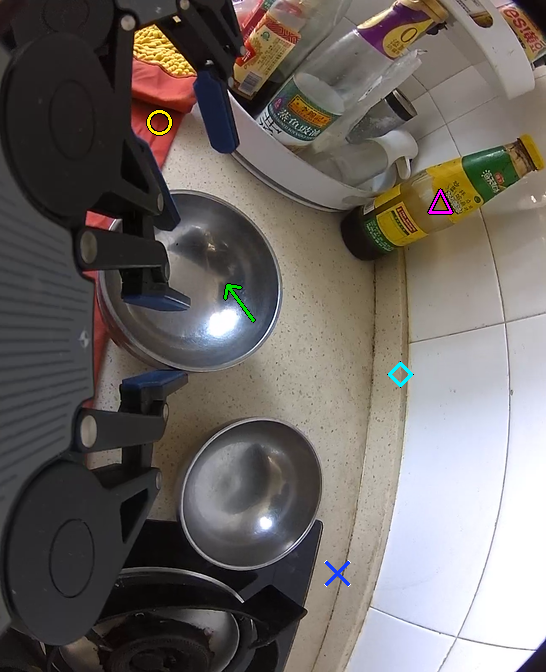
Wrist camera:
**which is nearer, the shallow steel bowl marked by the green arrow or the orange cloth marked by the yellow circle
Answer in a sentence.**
That's the shallow steel bowl.

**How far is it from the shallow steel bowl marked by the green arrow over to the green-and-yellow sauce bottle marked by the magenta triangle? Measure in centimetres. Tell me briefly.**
Approximately 23.8cm.

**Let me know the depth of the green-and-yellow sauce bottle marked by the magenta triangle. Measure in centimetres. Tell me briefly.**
25.5cm from the camera.

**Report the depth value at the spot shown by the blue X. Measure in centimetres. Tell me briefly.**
Roughly 28.6cm from the viewpoint.

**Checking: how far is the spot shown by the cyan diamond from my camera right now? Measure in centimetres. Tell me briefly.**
32.5cm, roughly.

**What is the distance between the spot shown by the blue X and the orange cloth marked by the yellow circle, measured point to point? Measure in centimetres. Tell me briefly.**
Somewhere around 54.9cm.

